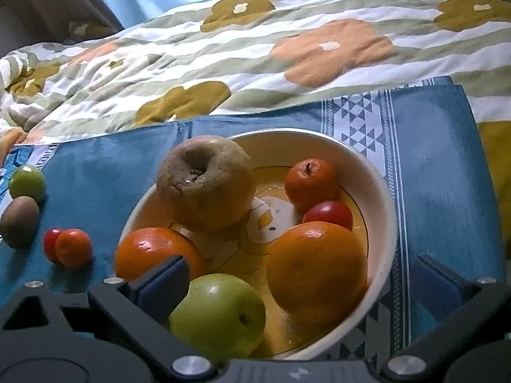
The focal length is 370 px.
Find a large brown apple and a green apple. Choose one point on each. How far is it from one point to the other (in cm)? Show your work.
Large brown apple: pixel (203, 179), depth ~ 24.3 cm
Green apple: pixel (26, 182), depth ~ 35.4 cm
Offset across the image ~ 26.3 cm
Depth offset = 35.4 - 24.3 = 11.1 cm
Straight-line distance = sqrt(offset across the image**2 + depth offset**2) = sqrt(26.3**2 + 11.1**2) = 28.5 cm
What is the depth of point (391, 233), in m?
0.215
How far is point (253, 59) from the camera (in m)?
0.863
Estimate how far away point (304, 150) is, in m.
0.296
